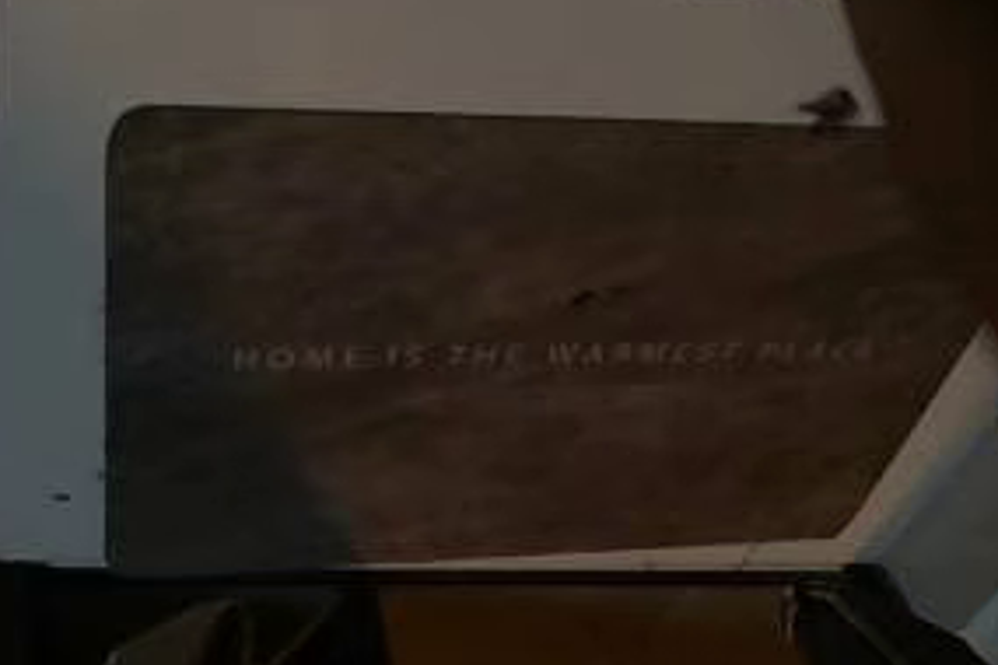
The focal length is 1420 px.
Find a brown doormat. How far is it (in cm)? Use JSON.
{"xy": [411, 334], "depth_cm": 79.2}
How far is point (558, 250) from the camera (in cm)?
76.0
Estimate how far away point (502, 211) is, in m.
0.732
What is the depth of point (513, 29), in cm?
64.5
